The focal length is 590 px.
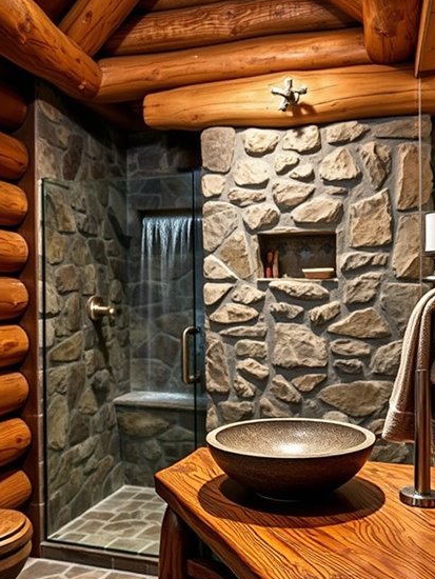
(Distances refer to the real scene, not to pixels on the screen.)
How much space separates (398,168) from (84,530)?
2.64 metres

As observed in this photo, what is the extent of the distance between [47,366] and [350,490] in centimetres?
215

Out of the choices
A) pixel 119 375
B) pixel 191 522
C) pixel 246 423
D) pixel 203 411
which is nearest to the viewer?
pixel 191 522

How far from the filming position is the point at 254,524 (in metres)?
1.36

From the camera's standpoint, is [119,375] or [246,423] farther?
[119,375]

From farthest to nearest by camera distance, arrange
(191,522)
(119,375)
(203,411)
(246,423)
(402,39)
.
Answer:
(119,375) → (203,411) → (402,39) → (246,423) → (191,522)

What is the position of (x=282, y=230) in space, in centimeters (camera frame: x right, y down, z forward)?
(36, -32, 324)

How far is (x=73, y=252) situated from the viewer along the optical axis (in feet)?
11.6

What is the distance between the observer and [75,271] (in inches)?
140

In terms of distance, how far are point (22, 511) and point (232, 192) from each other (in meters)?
2.09

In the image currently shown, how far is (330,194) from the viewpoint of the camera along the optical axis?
3.16m

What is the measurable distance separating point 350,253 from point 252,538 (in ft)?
6.81

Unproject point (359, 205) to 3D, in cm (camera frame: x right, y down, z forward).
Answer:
(75, -44, 311)

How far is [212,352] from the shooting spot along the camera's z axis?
335 centimetres

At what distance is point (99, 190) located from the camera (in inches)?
150

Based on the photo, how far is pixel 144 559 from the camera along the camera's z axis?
2.96 metres

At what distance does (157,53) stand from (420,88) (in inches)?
58.6

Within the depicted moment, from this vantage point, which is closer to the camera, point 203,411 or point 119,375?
point 203,411

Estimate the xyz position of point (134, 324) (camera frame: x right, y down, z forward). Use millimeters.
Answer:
(-550, 236, 3898)

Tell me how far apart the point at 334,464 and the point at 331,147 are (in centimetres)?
217

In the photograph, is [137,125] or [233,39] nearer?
[233,39]

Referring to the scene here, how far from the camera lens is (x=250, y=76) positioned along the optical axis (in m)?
3.28

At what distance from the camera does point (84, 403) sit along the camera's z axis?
360 centimetres
